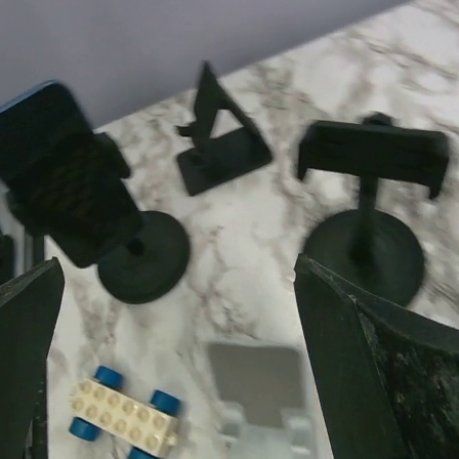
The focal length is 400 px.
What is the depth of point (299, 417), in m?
0.28
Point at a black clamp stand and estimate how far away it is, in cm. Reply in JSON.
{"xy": [363, 244], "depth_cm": 34.5}
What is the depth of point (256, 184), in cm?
46.9
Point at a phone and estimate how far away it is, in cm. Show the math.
Position in the image: (38, 141)
Endpoints: (18, 203), (104, 148)
Span in pixels = sqrt((104 - 18)^2 + (203 - 148)^2) = 102 px
True span: about 7.1 cm
Depth = focal length * true span / span in pixels = 400 * 7.1 / 102 = 27.8 cm
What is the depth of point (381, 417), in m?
0.08
